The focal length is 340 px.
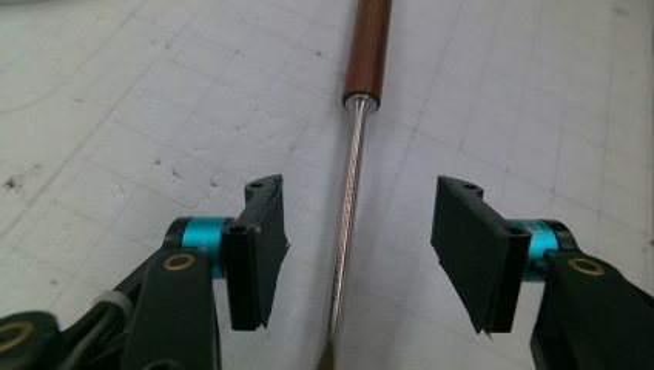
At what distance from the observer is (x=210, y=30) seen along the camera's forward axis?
6.65 inches

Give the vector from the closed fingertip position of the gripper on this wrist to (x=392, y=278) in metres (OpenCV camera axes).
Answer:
(0.017, 0.030, 0.021)

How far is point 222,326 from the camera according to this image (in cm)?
11.7

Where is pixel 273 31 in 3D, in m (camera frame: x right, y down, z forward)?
(-0.028, -0.080, 0.174)

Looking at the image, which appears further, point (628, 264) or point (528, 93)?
point (528, 93)

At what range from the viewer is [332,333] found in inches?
4.87

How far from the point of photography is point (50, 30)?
0.517 feet

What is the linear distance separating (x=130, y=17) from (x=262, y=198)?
0.143 meters

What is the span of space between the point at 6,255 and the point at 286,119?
117 mm

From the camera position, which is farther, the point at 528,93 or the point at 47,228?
the point at 528,93

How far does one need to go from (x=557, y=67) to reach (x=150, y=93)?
0.217 metres

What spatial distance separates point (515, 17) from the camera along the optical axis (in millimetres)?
201

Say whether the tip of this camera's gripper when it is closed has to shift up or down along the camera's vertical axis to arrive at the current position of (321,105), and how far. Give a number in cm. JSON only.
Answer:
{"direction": "up", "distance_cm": 4.5}

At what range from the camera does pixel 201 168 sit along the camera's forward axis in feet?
0.464

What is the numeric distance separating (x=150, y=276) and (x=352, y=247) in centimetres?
8.7

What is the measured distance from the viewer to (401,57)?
178 millimetres

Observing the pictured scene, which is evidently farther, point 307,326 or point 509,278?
point 307,326

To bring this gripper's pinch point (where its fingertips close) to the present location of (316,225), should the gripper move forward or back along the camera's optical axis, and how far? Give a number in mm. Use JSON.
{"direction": "forward", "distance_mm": 25}

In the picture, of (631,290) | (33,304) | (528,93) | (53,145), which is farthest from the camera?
(528,93)

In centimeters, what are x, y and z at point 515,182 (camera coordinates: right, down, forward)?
(9.0, -0.1, 15.8)

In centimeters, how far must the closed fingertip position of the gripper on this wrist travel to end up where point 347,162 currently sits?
3.7

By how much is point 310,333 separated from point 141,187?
0.292 ft

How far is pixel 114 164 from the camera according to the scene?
138mm

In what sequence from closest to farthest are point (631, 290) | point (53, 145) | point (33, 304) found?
point (631, 290), point (33, 304), point (53, 145)

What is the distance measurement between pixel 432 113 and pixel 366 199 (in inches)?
2.33

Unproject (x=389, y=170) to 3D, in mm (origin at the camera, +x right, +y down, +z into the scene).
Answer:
(28, -7, 152)

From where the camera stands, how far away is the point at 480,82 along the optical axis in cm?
17.8
